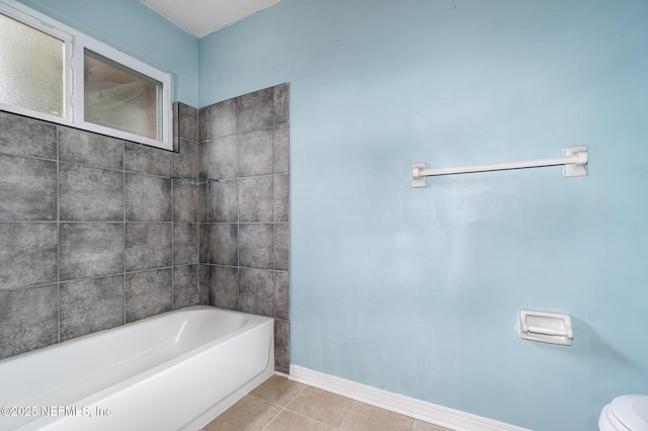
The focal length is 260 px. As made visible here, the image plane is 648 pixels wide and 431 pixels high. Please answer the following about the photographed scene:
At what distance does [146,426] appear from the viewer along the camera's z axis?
40.7 inches

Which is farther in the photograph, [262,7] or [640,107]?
[262,7]

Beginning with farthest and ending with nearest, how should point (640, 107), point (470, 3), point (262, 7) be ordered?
point (262, 7)
point (470, 3)
point (640, 107)

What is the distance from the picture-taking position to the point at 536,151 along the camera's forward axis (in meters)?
1.13

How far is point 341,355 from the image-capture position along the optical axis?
1.54m

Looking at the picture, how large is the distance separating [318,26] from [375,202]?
1143 millimetres

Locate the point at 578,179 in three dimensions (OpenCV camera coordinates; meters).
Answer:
(1.03, -0.15, 1.07)

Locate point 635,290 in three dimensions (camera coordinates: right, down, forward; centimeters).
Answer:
(119, 29, 100)

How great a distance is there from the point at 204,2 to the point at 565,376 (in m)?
2.84

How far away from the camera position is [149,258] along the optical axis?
178cm

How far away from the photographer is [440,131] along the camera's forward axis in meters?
1.30

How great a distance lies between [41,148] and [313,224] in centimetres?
144

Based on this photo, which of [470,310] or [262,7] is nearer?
[470,310]

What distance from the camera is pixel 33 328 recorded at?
1295 mm

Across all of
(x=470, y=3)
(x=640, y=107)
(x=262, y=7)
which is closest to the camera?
(x=640, y=107)

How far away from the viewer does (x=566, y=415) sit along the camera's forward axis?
109 cm

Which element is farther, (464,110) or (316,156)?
(316,156)

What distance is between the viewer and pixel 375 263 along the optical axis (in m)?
1.45

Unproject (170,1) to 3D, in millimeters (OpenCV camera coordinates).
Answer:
(-1011, -1411, 1737)

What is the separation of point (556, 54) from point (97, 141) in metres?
2.34

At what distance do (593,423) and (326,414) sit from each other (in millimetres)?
1131

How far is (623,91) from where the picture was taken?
1017mm

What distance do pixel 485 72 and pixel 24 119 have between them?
219cm
